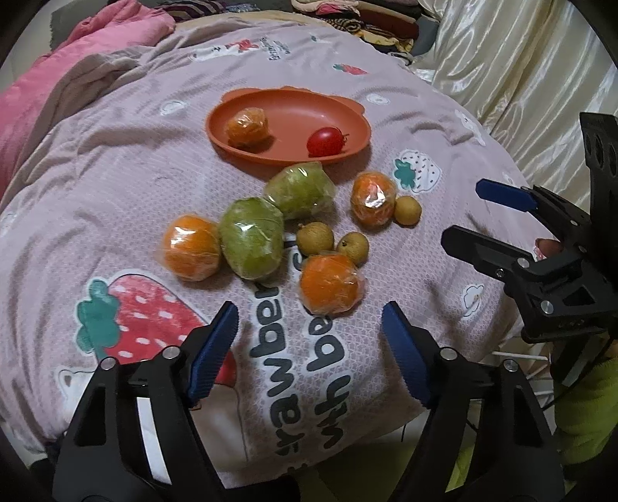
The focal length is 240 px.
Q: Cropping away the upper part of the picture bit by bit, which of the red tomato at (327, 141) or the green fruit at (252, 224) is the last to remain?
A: the green fruit
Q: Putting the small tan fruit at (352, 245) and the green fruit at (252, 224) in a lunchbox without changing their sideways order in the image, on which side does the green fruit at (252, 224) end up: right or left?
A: left
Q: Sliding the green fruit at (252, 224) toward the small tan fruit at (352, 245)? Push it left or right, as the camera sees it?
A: right
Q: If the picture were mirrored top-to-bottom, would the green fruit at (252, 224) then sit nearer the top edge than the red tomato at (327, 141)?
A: yes
